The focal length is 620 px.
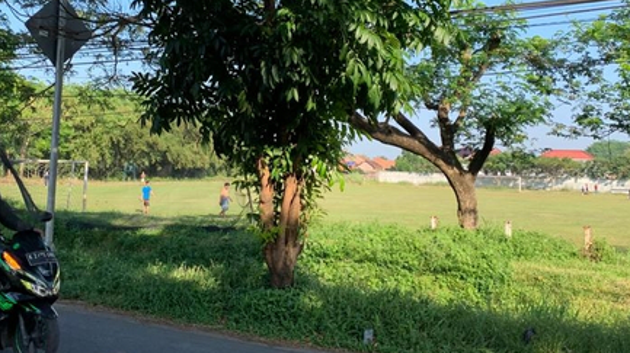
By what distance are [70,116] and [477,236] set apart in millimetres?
26873

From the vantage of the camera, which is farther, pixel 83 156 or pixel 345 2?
pixel 83 156

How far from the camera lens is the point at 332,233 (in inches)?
624

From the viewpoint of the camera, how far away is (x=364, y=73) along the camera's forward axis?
567 centimetres

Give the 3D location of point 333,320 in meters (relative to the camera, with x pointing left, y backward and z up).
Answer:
(-0.19, -6.59, -1.51)

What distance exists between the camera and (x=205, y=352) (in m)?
5.65

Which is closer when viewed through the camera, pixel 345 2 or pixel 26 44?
pixel 345 2

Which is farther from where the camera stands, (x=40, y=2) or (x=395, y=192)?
(x=395, y=192)

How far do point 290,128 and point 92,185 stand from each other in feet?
98.6

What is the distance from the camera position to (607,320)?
7802 mm

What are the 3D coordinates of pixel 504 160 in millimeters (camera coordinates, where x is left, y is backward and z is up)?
(-6336, -21373, 552)

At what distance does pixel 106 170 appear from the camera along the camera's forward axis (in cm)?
4310

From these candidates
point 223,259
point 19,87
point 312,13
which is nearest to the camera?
point 312,13

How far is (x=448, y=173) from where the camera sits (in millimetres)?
18090

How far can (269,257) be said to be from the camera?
739 cm

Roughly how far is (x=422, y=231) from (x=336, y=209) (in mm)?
13864

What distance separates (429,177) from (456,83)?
1919 inches

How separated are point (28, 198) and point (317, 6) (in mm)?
10908

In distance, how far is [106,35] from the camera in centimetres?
983

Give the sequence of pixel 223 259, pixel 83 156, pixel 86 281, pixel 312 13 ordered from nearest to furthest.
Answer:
pixel 312 13 < pixel 86 281 < pixel 223 259 < pixel 83 156

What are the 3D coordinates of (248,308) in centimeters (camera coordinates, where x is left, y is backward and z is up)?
(76, -697, -149)

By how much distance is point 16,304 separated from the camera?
4532 mm

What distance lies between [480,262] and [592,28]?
673cm
